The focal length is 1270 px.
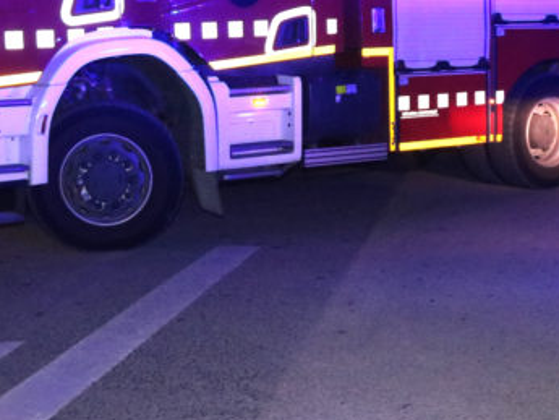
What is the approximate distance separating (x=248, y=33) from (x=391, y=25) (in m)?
1.50

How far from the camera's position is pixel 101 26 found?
336 inches

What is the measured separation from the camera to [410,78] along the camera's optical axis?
408 inches

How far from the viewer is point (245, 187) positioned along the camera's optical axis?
12.1 metres

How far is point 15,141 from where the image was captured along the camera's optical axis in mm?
8374

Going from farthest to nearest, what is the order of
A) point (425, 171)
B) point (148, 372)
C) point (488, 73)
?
point (425, 171), point (488, 73), point (148, 372)

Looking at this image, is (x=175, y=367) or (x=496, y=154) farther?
(x=496, y=154)

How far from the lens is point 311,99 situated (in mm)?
9612

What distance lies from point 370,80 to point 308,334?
4.00 metres

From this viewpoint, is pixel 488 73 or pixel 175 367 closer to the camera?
pixel 175 367

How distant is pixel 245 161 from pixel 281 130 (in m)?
0.39

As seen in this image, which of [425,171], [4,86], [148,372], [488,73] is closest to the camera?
[148,372]

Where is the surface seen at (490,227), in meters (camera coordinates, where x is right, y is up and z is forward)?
(1.60, -0.14, 9.58)

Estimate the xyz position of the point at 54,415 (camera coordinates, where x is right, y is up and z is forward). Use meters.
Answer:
(-0.90, -0.82, 5.23)

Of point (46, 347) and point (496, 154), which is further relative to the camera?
point (496, 154)

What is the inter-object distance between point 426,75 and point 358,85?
0.81 m

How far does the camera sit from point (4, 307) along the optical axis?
7211 mm

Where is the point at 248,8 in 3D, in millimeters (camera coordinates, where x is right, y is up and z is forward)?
(-223, 1454, 9152)

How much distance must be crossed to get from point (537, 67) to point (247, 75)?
3.32 metres

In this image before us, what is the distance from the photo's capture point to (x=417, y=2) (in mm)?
10351

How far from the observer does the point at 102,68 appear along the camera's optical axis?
8766 millimetres

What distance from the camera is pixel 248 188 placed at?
474 inches

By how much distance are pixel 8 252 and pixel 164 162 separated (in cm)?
123
